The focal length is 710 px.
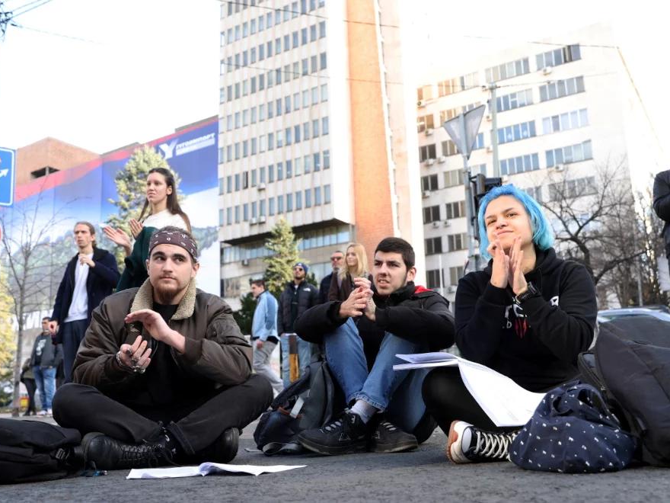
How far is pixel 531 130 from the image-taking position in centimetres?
6269

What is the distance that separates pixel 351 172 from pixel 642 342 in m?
63.4

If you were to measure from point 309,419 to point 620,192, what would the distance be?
37.5m

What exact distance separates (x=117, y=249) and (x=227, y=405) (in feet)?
171

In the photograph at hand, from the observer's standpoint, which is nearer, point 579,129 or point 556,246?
point 556,246

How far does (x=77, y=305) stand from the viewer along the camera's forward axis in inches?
272

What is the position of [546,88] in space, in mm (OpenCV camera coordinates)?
(18195, -14015, 62139)

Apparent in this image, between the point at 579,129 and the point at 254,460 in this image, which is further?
the point at 579,129

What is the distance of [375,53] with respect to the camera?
65.2m

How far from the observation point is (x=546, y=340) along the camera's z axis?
122 inches

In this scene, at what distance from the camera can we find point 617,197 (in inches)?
1548

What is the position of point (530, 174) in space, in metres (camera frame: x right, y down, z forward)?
(16.52, -6.54, 60.99)

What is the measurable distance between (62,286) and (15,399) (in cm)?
1616

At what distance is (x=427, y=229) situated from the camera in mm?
66697

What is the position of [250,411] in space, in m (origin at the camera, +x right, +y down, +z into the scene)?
(-0.45, 0.85, 3.77)

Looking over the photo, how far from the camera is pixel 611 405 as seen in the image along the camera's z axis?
2.73 m

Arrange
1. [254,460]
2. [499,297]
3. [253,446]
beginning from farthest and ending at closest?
[253,446] > [254,460] > [499,297]

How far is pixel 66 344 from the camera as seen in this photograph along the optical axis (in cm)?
687

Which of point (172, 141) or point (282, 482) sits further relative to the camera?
point (172, 141)

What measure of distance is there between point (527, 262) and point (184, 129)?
7477 centimetres

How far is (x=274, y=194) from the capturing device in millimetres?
65975

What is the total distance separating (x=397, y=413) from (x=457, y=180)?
204ft

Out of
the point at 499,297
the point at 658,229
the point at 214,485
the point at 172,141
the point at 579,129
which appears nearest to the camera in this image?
the point at 214,485
